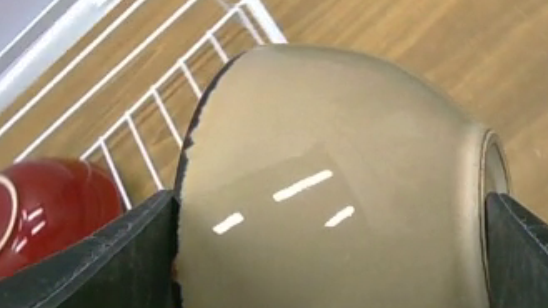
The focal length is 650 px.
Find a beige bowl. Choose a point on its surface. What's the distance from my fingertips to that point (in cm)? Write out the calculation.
Where the fingertips would meet: pixel (336, 206), depth: about 14.9 cm
Beige bowl: pixel (335, 178), depth: about 13.2 cm
Ahead = object depth - fingertip depth = 13.2 - 14.9 = -1.7 cm
Right of the fingertips: about 0.1 cm
Down from the fingertips: about -0.8 cm
Total distance = sqrt(ahead^2 + right^2 + down^2) = sqrt((-1.7)^2 + 0.1^2 + (-0.8)^2) = 1.9 cm
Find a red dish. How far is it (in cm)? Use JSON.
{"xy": [39, 207], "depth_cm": 42.9}
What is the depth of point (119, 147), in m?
0.516
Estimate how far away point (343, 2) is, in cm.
46.9
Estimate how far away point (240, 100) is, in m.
0.141
